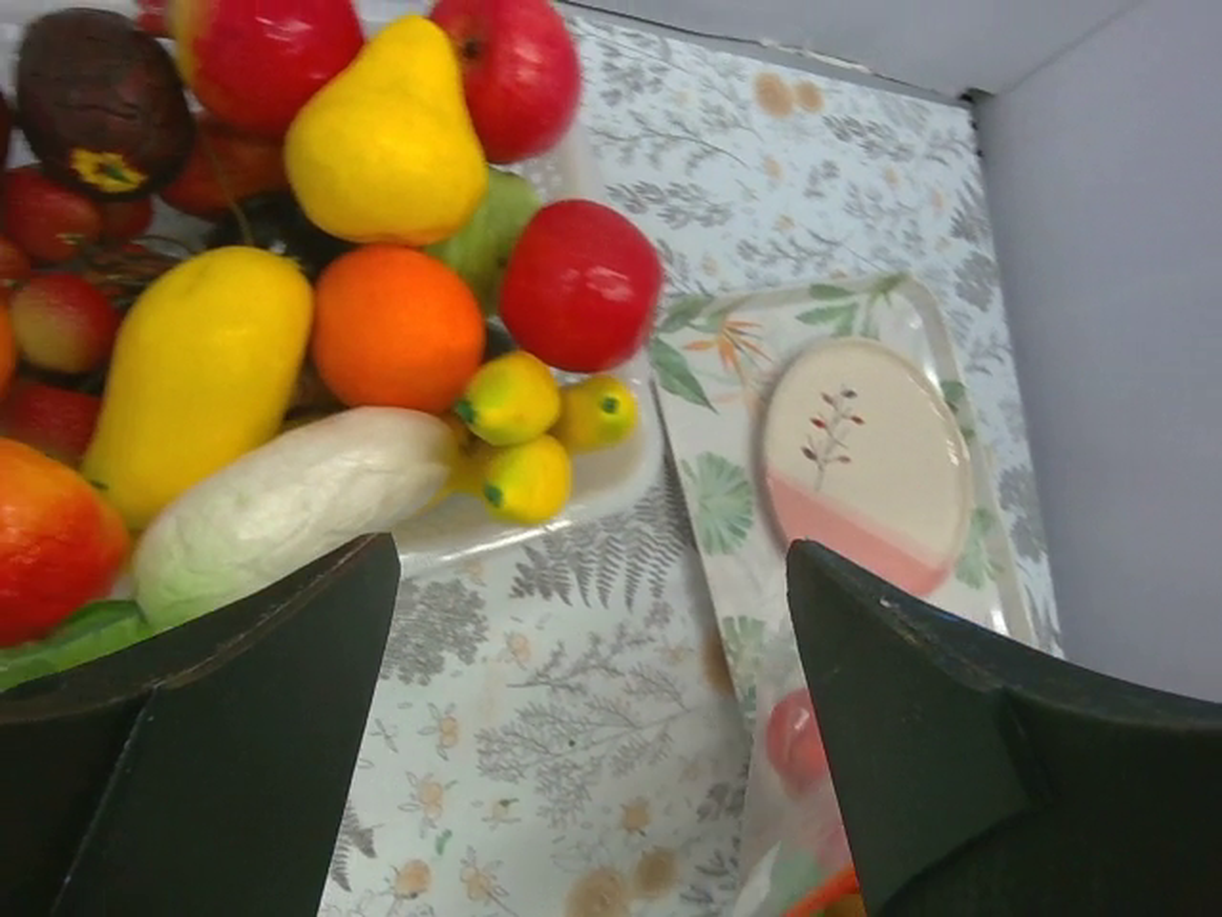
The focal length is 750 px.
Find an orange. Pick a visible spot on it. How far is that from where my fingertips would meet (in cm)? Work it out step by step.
Where the fingertips would meet: pixel (589, 556), depth: about 14.9 cm
Orange: pixel (396, 342), depth: about 29.9 cm
Ahead = object depth - fingertip depth = 29.9 - 14.9 = 15.0 cm
Right of the fingertips: about -7.9 cm
Down from the fingertips: about -6.7 cm
Total distance = sqrt(ahead^2 + right^2 + down^2) = sqrt(15.0^2 + (-7.9)^2 + (-6.7)^2) = 18.2 cm
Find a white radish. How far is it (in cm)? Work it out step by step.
Position in the image: (346, 476)
Opposite edges: (134, 577), (448, 428)
Size in pixels = sqrt((448 - 134)^2 + (577 - 428)^2) = 348 px
Actual size: about 12.2 cm
Depth = focal length * actual size / size in pixels = 750 * 12.2 / 348 = 26.3 cm
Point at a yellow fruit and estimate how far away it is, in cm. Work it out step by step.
Position in the image: (384, 157)
Opposite edges: (356, 59), (407, 243)
Size in pixels = sqrt((407 - 356)^2 + (243 - 59)^2) = 191 px
Actual size: about 7.0 cm
Depth = focal length * actual size / size in pixels = 750 * 7.0 / 191 = 27.5 cm
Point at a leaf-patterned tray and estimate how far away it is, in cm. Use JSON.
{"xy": [718, 352], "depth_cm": 54.2}
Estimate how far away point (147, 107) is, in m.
0.284
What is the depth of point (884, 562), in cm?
56.7
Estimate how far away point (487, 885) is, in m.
0.419
